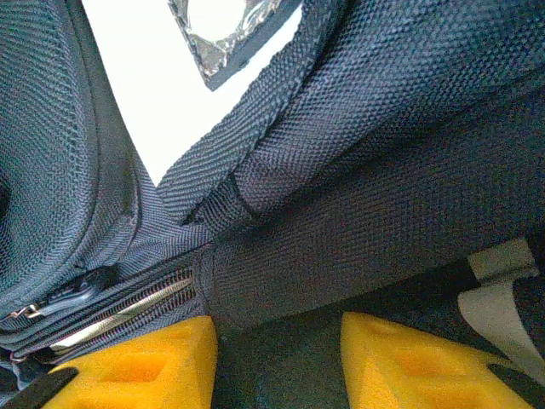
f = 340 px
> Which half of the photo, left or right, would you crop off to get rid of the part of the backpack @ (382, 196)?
right
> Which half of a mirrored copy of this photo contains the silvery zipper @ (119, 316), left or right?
right
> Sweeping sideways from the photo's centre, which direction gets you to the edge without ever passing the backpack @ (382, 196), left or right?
left
